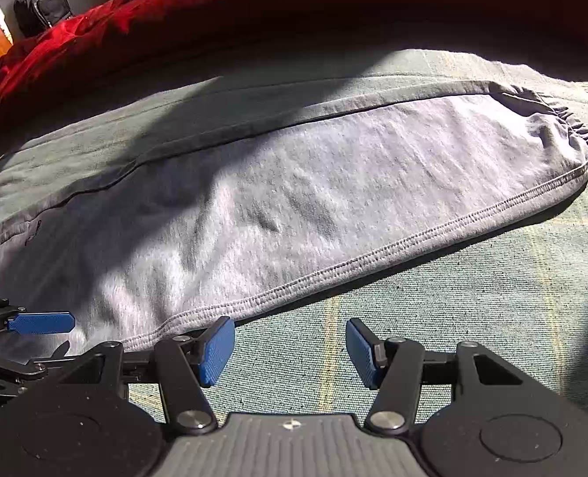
| pixel [549, 263] / pixel [47, 92] distance (centimeters) | 88 |
| 3D distance between pixel [248, 293] and pixel [505, 197] (centimeters) | 21 |
| pixel [47, 92]/pixel [248, 293] closer to camera | pixel [248, 293] |
| camera range to pixel [549, 263] (centimeters) | 19 |
| depth reading for pixel [206, 41] (centimeters) | 46 |
| depth at pixel [74, 51] (centimeters) | 48 |
| which nearer pixel [185, 467] or pixel [505, 197] | pixel [185, 467] |
